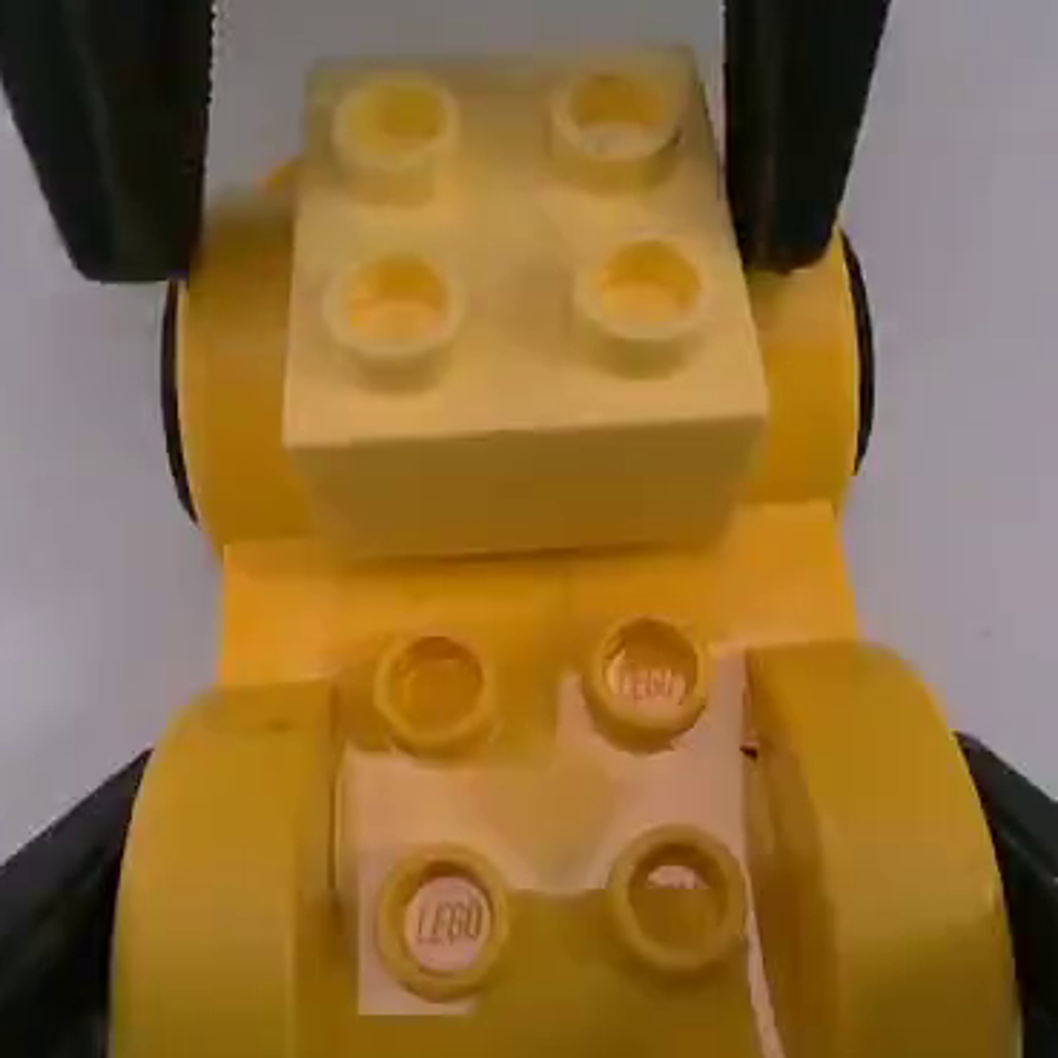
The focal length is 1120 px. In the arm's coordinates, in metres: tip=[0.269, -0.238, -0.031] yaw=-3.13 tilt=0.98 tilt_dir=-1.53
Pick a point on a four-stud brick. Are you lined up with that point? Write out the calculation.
Four-stud brick: pixel (520, 457)
Where the gripper would land if it went straight down: (563, 801)
Gap right in the picture: about -0.001 m
Gap up in the picture: about 0.017 m
Picture right, in the arm's axes = (cos(yaw), sin(yaw)) = (cos(-3.13), sin(-3.13)) = (-1.000, -0.012)
Picture up, in the arm's axes = (-sin(yaw), cos(yaw)) = (0.012, -1.000)
Move = gap right * picture right + gap up * picture up = -0.001 * (-1.000, -0.012) + 0.017 * (0.012, -1.000) = (0.001, -0.017) m
New position = tip + move = (0.269, -0.238) + (0.001, -0.017) = (0.270, -0.255) m
Distance to move = sqrt(0.001^2 + (-0.017)^2) = 0.017 m
Lined up (within 0.02 m)? 0.017 < 0.02, so yes
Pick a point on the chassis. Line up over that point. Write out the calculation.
Chassis: pixel (270, 609)
Where the gripper would land if it went straight down: (563, 801)
Gap right in the picture: about -0.023 m
Gap up in the picture: about 0.013 m
Picture right, in the arm's axes = (cos(yaw), sin(yaw)) = (cos(-3.13), sin(-3.13)) = (-1.000, -0.012)
Picture up, in the arm's axes = (-sin(yaw), cos(yaw)) = (0.012, -1.000)
Move = gap right * picture right + gap up * picture up = -0.023 * (-1.000, -0.012) + 0.013 * (0.012, -1.000) = (0.023, -0.013) m
New position = tip + move = (0.269, -0.238) + (0.023, -0.013) = (0.292, -0.251) m
Distance to move = sqrt(0.023^2 + (-0.013)^2) = 0.026 m
Lined up already (within 0.02 m)? 0.026 >= 0.02, so no
